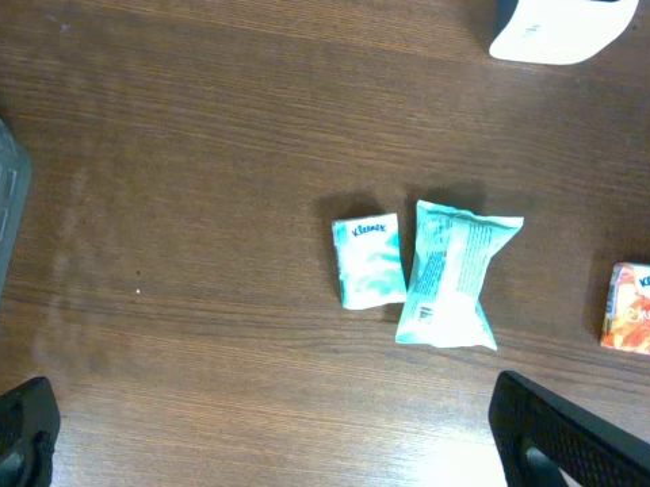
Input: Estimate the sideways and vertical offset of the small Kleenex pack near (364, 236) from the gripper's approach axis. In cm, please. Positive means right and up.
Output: (7.1, -8.0)
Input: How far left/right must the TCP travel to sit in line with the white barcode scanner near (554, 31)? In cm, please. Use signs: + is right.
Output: 21.9
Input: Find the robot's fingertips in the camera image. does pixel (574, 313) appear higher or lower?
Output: Higher
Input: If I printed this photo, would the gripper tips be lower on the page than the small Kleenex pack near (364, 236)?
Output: Yes
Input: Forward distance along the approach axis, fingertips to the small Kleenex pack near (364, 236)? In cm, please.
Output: 25.7
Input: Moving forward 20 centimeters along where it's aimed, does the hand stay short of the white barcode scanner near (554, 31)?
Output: Yes
